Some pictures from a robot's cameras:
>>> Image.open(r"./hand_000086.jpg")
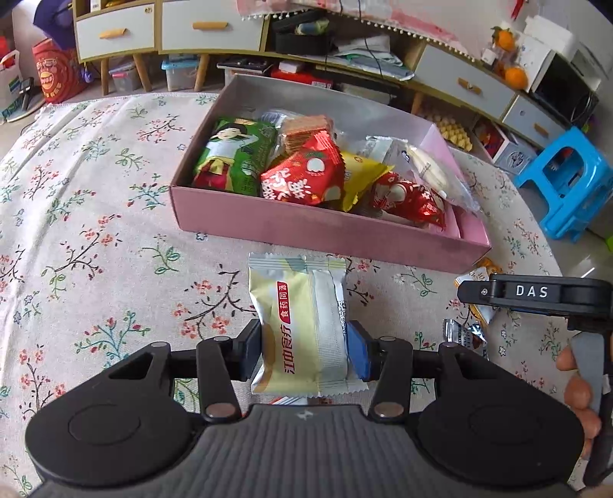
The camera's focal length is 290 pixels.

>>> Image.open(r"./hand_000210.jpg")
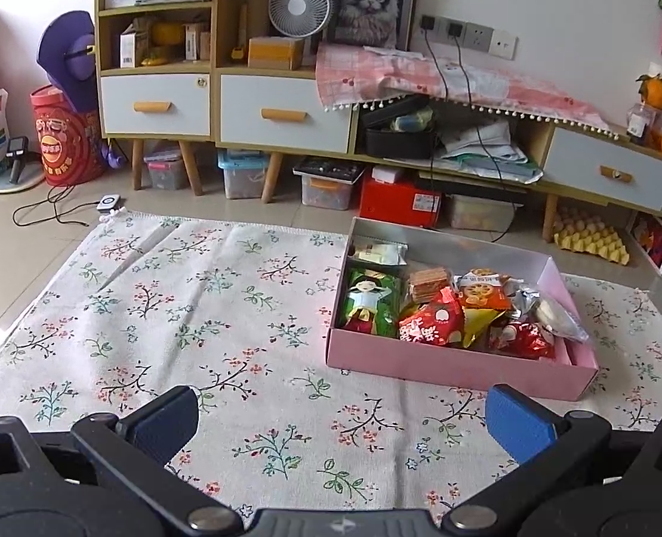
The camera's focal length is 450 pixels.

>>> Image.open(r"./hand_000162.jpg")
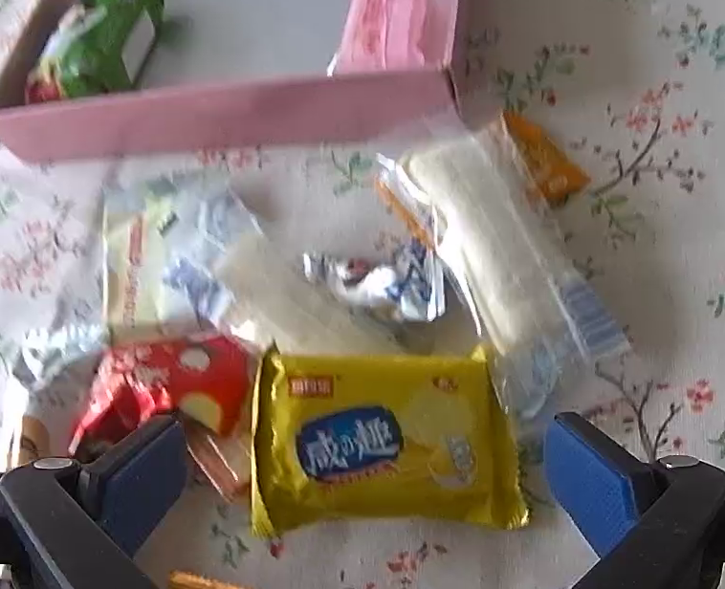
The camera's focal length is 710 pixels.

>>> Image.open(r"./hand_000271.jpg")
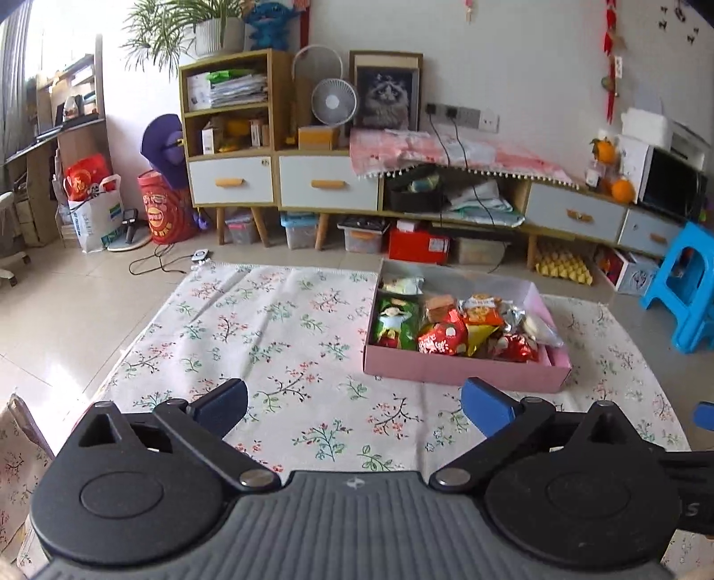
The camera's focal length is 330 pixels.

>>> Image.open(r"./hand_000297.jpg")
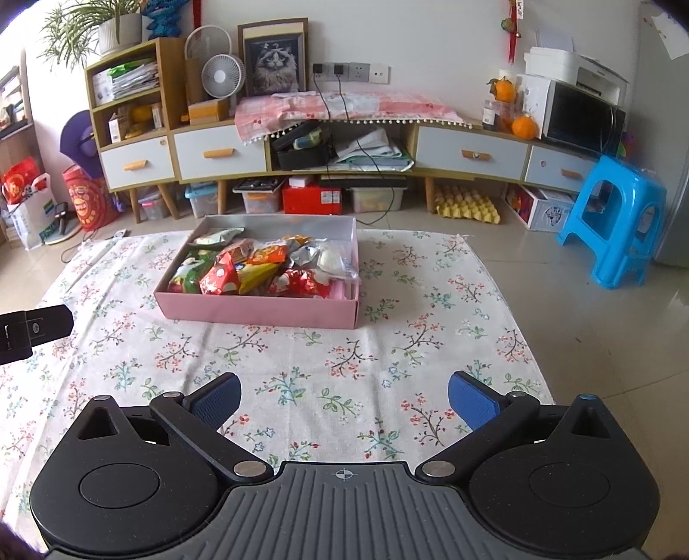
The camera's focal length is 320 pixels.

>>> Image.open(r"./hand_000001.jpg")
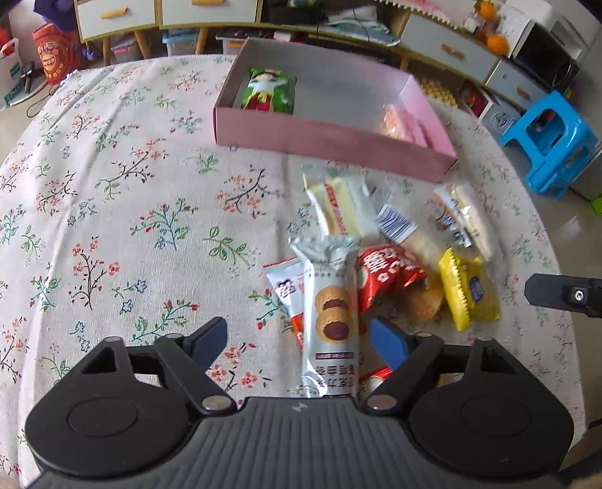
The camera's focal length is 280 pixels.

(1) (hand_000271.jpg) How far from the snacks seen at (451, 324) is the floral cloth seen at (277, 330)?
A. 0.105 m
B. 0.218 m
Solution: B
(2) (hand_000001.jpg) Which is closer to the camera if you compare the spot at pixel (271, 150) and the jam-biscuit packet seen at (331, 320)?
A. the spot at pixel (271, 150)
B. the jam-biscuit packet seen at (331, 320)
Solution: B
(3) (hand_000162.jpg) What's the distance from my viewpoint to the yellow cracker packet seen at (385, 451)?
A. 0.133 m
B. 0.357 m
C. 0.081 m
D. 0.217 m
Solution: D
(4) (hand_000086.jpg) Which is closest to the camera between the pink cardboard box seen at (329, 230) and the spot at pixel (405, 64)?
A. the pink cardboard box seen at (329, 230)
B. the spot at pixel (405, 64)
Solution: A
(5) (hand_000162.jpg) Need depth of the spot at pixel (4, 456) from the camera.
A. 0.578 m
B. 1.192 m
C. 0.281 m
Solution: C
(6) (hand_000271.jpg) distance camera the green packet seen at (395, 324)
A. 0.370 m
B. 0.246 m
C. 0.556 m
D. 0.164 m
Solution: A
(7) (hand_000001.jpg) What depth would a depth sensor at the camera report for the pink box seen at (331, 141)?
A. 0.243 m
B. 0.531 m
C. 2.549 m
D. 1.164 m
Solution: A
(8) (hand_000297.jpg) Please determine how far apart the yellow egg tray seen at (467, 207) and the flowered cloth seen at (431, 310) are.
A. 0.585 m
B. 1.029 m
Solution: B
